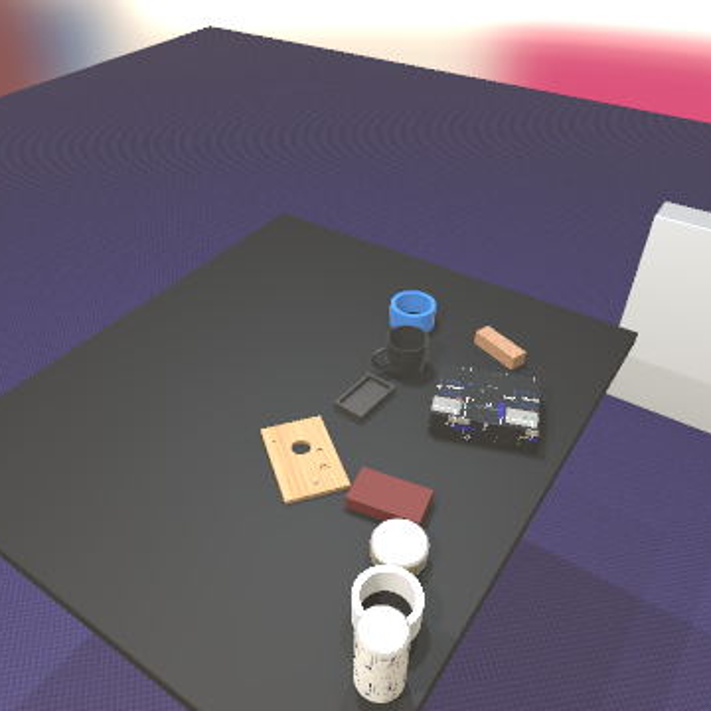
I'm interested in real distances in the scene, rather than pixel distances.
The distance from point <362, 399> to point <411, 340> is 17.4 centimetres.
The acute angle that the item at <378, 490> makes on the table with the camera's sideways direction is 23 degrees.
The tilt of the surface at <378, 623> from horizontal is 0 degrees.
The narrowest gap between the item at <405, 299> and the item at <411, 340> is 5.6 centimetres.
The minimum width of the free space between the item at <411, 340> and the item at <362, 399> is 1.4 centimetres.
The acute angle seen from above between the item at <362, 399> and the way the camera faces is 37 degrees.
